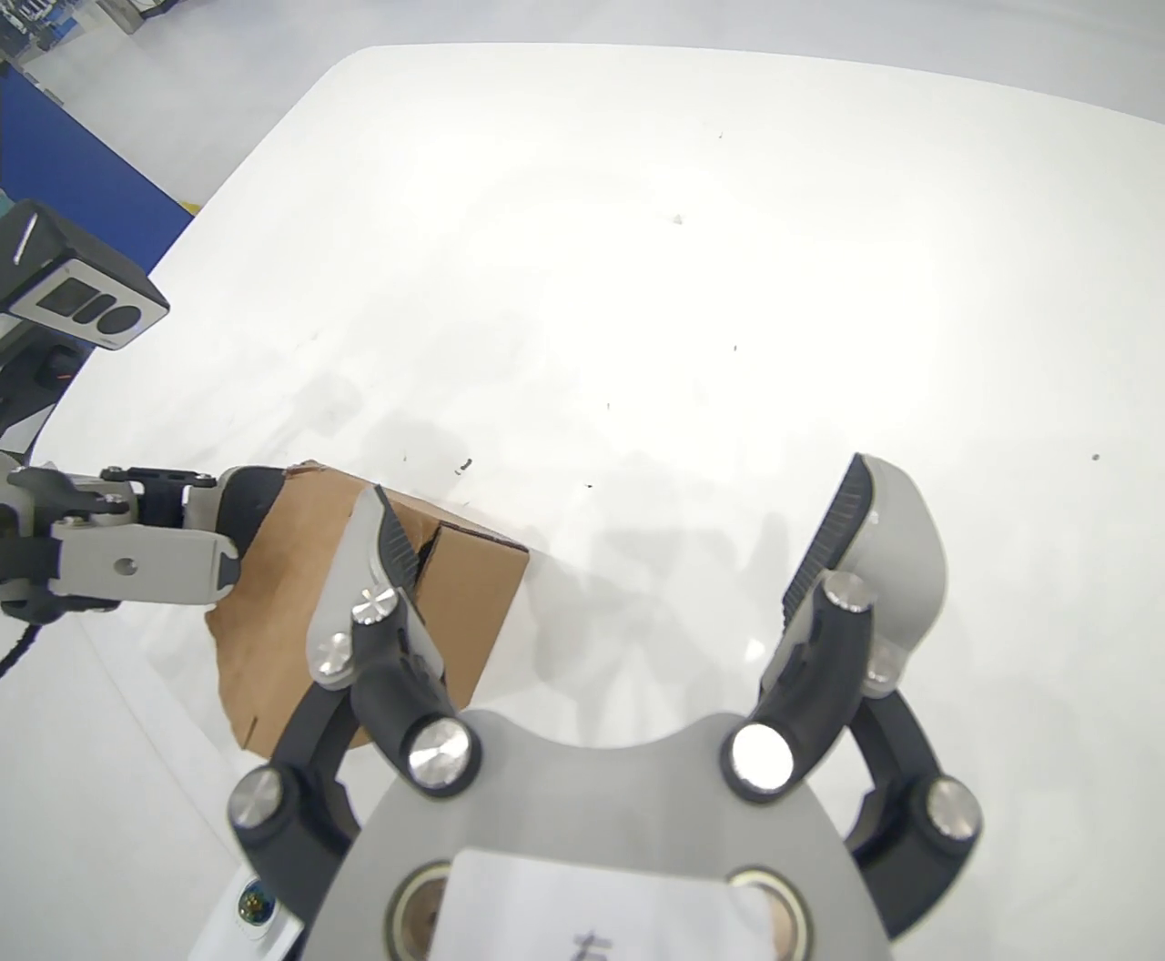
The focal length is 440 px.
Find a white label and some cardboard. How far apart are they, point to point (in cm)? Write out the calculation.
White label: at (503, 905), depth ≈ 4.3 cm
Cardboard: at (471, 569), depth ≈ 17.7 cm
Offset across the image ≈ 4.1 cm
Depth offset = 17.7 - 4.3 = 13.4 cm
Total distance = sqrt(offset across the image^2 + depth offset^2) = sqrt(4.1^2 + 13.4^2) = 14.0 cm
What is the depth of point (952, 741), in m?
0.162
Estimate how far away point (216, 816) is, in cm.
21.4
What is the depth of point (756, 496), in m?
0.211
